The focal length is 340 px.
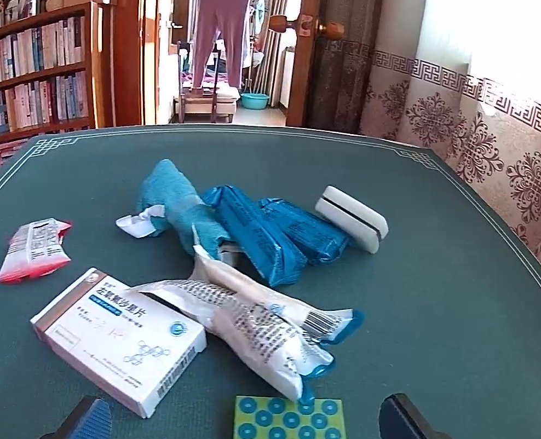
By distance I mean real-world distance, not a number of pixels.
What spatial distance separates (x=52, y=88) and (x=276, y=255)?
56.14 inches

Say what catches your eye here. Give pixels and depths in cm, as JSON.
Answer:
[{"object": "pink packet", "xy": [35, 250], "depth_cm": 22.0}, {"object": "teal cloth", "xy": [171, 195], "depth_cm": 26.8}, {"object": "green table", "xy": [464, 310], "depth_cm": 26.1}, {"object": "white eraser", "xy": [352, 217], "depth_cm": 28.4}, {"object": "white medicine box", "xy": [119, 340], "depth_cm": 17.0}]

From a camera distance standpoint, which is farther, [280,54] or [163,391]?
[280,54]

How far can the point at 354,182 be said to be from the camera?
43.6cm

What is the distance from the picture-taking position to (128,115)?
141.8cm

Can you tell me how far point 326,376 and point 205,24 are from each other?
109.79 inches

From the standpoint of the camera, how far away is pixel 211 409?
0.532ft

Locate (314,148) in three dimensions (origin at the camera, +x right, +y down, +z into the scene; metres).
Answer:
(0.068, -0.112, 0.518)

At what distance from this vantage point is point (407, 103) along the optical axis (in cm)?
75.9

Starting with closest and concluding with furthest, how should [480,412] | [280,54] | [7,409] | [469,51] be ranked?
[7,409]
[480,412]
[469,51]
[280,54]

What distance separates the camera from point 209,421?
0.156 m

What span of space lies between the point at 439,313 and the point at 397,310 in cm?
4.3

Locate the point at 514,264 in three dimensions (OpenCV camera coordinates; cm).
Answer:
(31.2, 3.6, 34.6)

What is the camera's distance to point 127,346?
167 mm

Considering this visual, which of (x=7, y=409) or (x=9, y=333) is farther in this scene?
(x=9, y=333)

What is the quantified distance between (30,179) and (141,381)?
14.34 inches

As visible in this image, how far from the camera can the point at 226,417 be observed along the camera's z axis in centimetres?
15.9

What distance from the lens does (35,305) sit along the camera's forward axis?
0.666 feet
